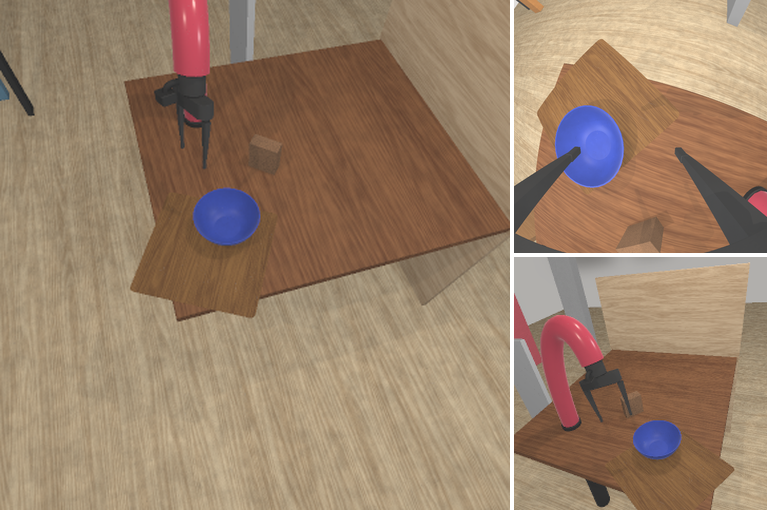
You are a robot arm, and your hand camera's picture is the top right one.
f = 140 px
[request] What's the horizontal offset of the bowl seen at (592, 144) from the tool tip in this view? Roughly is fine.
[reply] Centering the tool tip on the bowl seen at (592, 144) calls for a sideways translation of 10 cm to the left.
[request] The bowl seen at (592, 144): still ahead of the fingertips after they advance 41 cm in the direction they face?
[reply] No.
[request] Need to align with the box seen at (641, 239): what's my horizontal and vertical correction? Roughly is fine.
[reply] Aiming the tool tip at the box seen at (641, 239) without moving forward requires 2 cm to the right and 22 cm down.
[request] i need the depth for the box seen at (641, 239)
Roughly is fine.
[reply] The box seen at (641, 239) has a depth from the camera of 23 cm.
